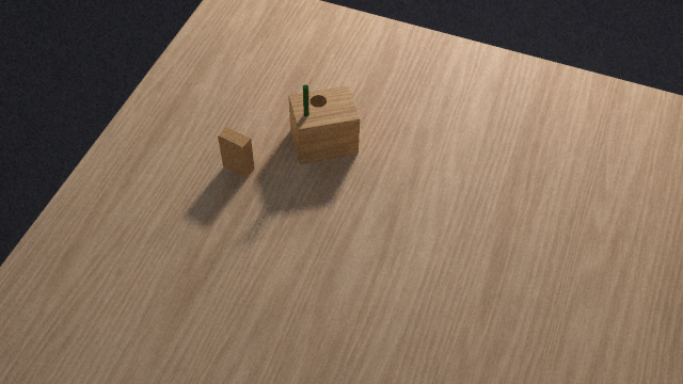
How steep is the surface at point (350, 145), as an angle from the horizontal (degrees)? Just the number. 90
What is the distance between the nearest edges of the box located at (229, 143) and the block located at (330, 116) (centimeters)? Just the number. 5.2
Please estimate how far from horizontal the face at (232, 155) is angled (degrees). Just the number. 90
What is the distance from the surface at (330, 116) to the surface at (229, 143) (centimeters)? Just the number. 11.4
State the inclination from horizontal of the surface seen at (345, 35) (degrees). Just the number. 0
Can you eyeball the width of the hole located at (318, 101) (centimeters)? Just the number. 1.9
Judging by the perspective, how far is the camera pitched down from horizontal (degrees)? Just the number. 53
